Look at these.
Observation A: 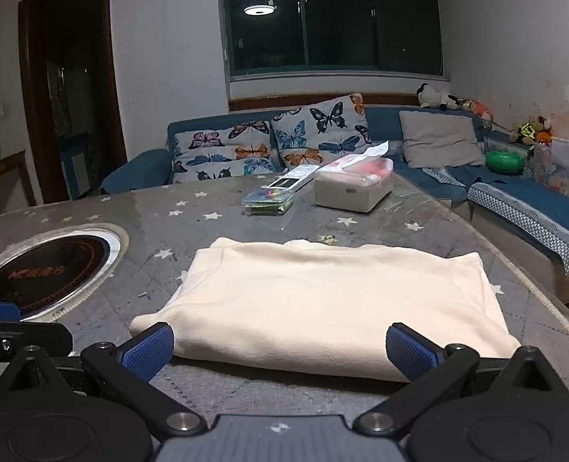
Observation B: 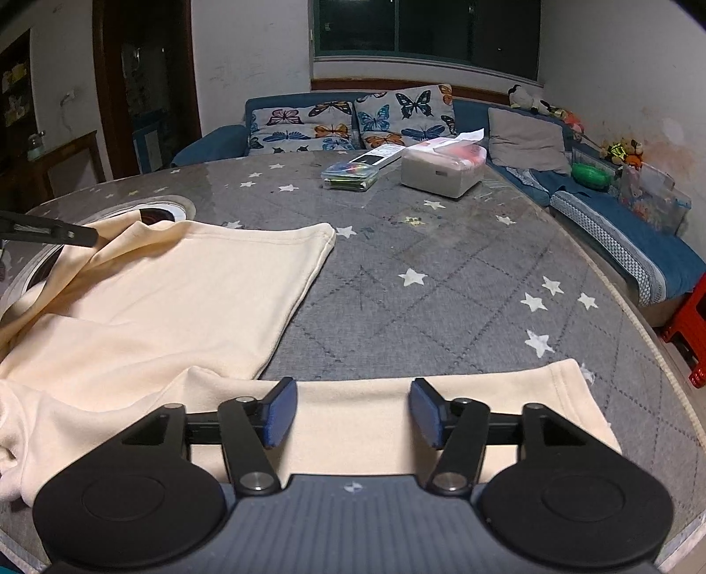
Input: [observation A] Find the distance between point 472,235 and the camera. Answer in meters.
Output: It's roughly 0.37 m from the lens.
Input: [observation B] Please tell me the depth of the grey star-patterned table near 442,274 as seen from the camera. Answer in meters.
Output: 0.26 m.
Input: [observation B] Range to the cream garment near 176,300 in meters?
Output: Around 0.23 m.
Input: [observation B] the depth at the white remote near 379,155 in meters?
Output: About 0.51 m from the camera.
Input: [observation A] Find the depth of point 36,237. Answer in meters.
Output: Roughly 0.48 m.
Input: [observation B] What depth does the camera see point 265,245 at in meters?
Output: That's 0.29 m.
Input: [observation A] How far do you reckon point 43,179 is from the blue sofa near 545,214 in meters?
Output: Looks like 3.33 m.
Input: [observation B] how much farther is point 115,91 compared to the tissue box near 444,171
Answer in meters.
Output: Close to 1.27 m.
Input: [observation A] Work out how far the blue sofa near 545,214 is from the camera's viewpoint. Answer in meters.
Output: Around 1.14 m.
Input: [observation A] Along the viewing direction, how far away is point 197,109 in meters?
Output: I'd say 2.12 m.
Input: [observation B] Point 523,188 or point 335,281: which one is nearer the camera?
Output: That would be point 335,281.
